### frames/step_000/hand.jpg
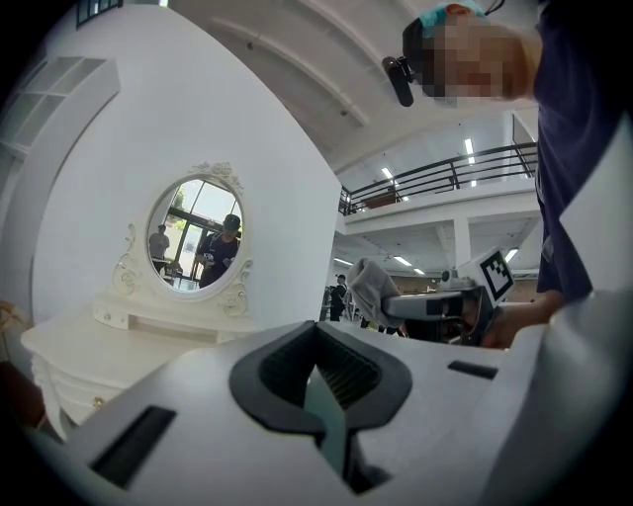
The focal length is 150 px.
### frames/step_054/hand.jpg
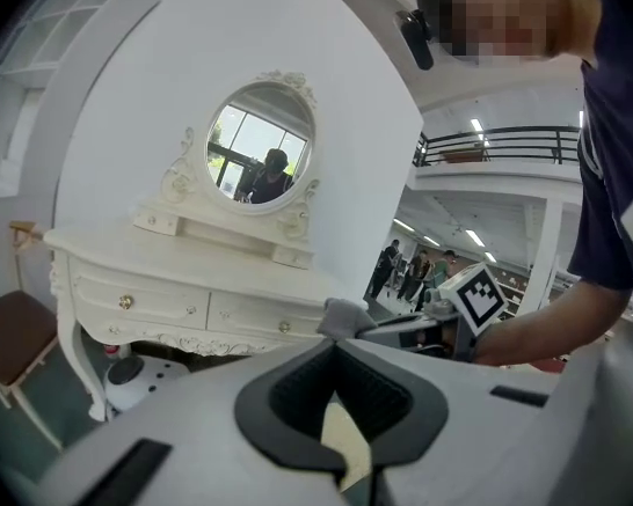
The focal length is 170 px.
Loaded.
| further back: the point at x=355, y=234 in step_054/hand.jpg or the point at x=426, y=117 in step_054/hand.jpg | point at x=426, y=117 in step_054/hand.jpg |
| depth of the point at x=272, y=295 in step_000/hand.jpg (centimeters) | 83 |
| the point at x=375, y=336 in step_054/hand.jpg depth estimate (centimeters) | 20 |
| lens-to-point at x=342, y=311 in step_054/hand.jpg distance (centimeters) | 22 |
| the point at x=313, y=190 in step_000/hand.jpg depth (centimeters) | 107 |
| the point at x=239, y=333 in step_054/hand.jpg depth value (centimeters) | 44 |
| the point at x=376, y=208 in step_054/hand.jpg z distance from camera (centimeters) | 102 |
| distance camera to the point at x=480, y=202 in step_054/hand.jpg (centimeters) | 237 |
